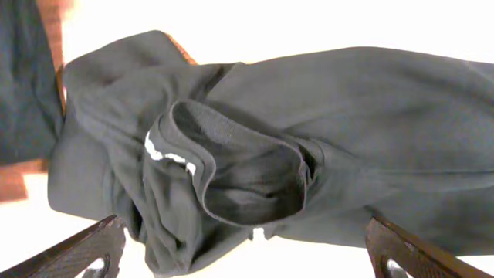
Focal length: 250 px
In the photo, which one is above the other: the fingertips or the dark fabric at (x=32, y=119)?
The dark fabric at (x=32, y=119)
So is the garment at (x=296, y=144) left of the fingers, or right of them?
Right
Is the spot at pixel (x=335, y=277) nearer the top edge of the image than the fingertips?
No
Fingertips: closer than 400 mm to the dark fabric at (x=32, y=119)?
Yes
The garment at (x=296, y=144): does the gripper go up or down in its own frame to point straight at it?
Down
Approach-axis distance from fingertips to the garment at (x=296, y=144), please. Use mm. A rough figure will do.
124 mm
